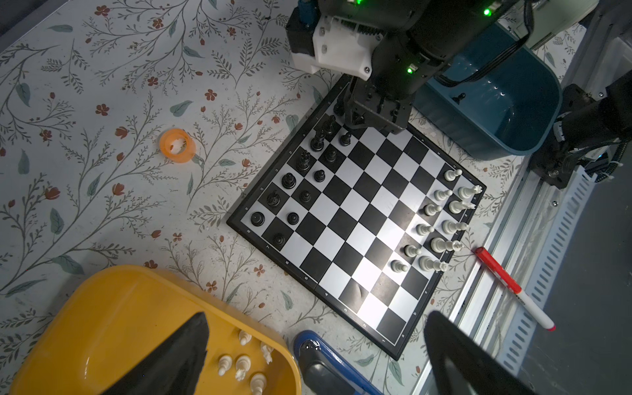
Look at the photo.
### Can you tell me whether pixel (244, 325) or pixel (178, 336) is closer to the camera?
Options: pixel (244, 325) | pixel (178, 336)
pixel (178, 336)

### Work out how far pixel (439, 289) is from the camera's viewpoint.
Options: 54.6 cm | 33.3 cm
33.3 cm

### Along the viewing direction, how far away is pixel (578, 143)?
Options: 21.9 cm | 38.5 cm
38.5 cm

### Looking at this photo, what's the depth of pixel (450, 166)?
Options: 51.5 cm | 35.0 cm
35.0 cm

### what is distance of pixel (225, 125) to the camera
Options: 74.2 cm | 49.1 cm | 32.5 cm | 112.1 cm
32.5 cm

